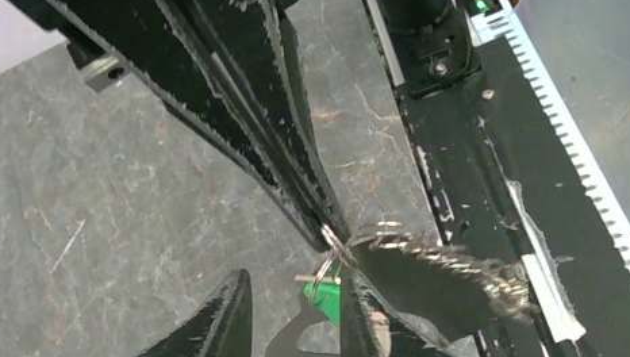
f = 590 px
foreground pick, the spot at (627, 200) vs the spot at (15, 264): The spot at (627, 200)
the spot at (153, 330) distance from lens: 21.3 in
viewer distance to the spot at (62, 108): 30.6 in
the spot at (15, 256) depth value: 26.2 in
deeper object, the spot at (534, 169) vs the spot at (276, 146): The spot at (534, 169)
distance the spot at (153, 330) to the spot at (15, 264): 9.1 in
